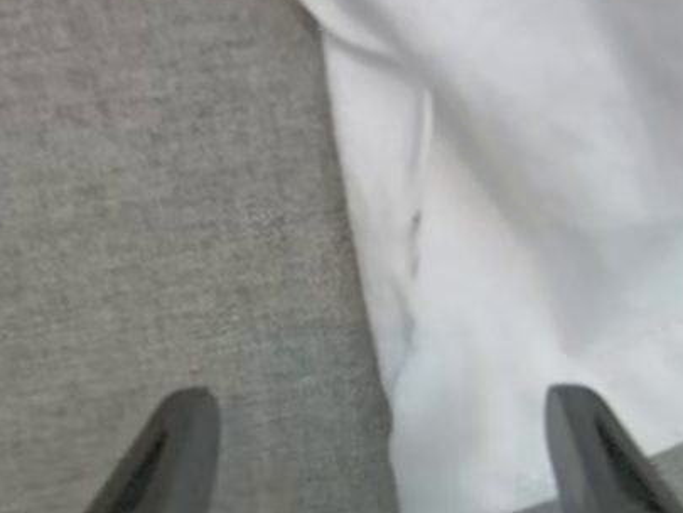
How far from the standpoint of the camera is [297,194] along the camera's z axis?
12.0 cm

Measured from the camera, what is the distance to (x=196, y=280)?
0.394ft

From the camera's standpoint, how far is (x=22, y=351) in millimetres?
118

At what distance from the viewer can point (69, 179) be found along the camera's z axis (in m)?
0.114

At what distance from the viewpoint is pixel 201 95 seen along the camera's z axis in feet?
0.379

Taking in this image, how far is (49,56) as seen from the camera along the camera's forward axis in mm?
112

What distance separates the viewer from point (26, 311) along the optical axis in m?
0.117

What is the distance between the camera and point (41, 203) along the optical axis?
114 mm
